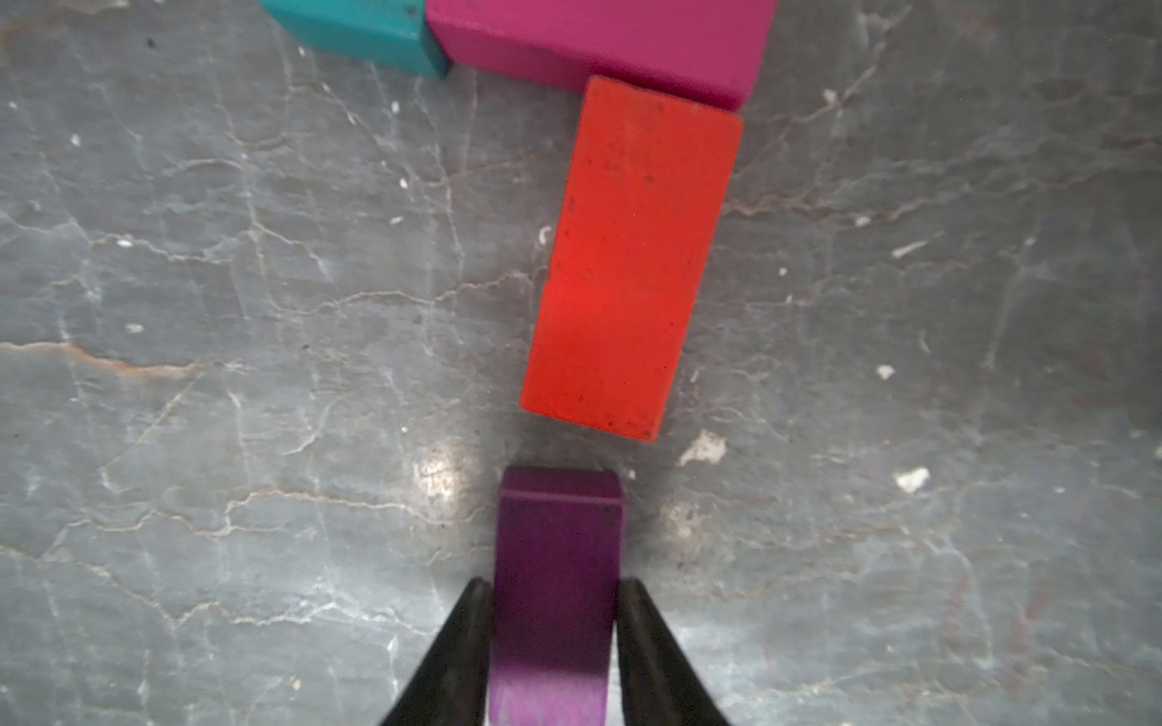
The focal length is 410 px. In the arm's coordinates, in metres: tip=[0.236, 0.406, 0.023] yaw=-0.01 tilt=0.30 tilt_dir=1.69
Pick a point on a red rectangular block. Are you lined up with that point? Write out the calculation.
Red rectangular block: at (628, 258)
Going straight down, the gripper lands at: (566, 596)
Error right in the picture ≈ 0.012 m
Error up in the picture ≈ 0.071 m
Picture right, in the arm's axes = (cos(yaw), sin(yaw)) = (cos(-0.01), sin(-0.01)) = (1.000, -0.010)
Picture up, in the arm's axes = (-sin(yaw), cos(yaw)) = (0.010, 1.000)
Move = error right × picture right + error up × picture up = 0.012 × (1.000, -0.010) + 0.071 × (0.010, 1.000) = (0.013, 0.071) m
Goal = tip + move = (0.236, 0.406) + (0.013, 0.071) = (0.249, 0.477) m
Distance to move = √(0.013² + 0.071²) = 0.072 m
Lined up (within 0.02 m)? 0.072 ≥ 0.02, so no
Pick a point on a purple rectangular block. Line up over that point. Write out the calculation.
Purple rectangular block: at (556, 534)
Going straight down, the gripper lands at: (566, 596)
Error right in the picture ≈ -0.001 m
Error up in the picture ≈ 0.018 m
Picture right, in the arm's axes = (cos(yaw), sin(yaw)) = (cos(-0.01), sin(-0.01)) = (1.000, -0.010)
Picture up, in the arm's axes = (-sin(yaw), cos(yaw)) = (0.010, 1.000)
Move = error right × picture right + error up × picture up = -0.001 × (1.000, -0.010) + 0.018 × (0.010, 1.000) = (-0.001, 0.018) m
Goal = tip + move = (0.236, 0.406) + (-0.001, 0.018) = (0.235, 0.424) m
Distance to move = √((-0.001)² + 0.018²) = 0.018 m
Lined up to begin with (within 0.02 m)? 0.018 < 0.02, so yes
